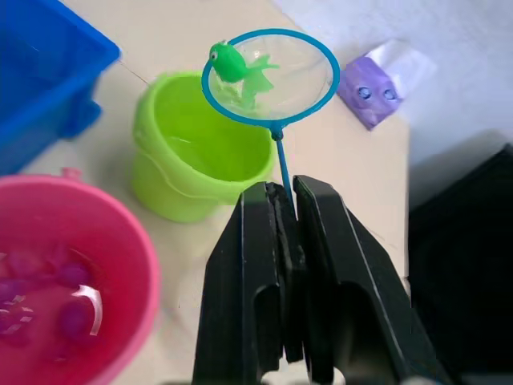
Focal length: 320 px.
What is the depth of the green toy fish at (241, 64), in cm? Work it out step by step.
Actual size ~ 3.6 cm
Edge pixels: (221, 42), (266, 91)
Size in the image = sqrt((266 - 221)**2 + (91 - 42)**2) = 67 px
Depth = focal length * actual size / size in the image = 320 * 3.6 / 67 = 17.2 cm
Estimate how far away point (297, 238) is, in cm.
7.0
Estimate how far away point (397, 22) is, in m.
0.586
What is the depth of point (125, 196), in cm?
26.5
